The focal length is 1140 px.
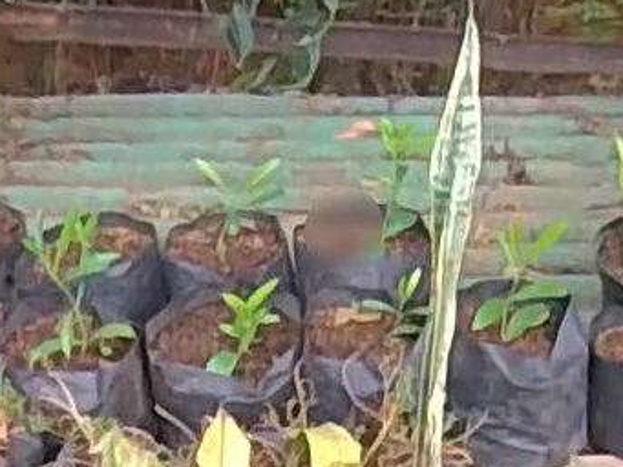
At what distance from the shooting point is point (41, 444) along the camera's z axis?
41.14 inches

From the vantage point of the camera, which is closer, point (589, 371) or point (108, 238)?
point (589, 371)

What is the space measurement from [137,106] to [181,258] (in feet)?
2.229

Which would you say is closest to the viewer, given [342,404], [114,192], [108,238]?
[342,404]

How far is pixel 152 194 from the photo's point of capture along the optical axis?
1.603 m

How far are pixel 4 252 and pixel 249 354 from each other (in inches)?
12.75

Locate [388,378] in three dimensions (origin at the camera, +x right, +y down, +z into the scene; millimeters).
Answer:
(71, 134, 1044)

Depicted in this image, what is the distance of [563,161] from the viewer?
5.644 feet

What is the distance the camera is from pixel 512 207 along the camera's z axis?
161.7 cm

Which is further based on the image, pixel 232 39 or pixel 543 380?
pixel 232 39

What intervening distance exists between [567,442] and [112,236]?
1.720 feet

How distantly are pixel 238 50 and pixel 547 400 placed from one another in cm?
52.4

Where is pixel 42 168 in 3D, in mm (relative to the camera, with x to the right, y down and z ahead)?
(-397, -95, 1683)

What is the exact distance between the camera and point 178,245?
4.090 feet

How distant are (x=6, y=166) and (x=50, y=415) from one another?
71.7 cm

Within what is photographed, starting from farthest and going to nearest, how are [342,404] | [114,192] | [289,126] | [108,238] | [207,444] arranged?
[289,126] → [114,192] → [108,238] → [342,404] → [207,444]

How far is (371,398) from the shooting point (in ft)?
3.423

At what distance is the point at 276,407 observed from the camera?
1.061 m

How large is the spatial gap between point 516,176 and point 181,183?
488mm

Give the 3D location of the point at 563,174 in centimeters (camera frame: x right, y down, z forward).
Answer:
(37.5, -8.8, 169.0)

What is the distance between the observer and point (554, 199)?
1.631 metres

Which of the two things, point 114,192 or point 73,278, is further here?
point 114,192

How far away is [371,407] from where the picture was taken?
1041 mm
